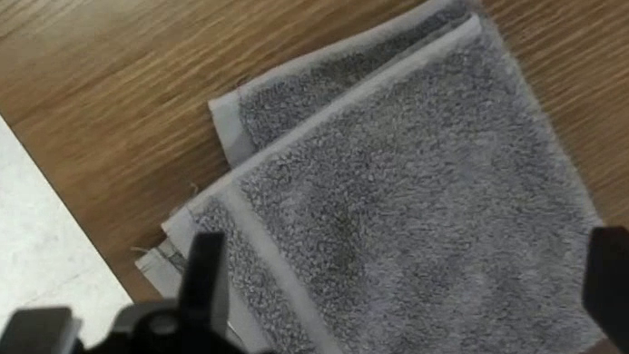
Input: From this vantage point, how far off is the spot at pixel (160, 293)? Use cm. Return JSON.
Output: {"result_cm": 32.0}
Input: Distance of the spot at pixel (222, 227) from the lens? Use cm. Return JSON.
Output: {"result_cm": 29.9}
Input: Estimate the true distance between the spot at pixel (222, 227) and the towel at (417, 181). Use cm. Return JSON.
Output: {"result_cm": 8.9}
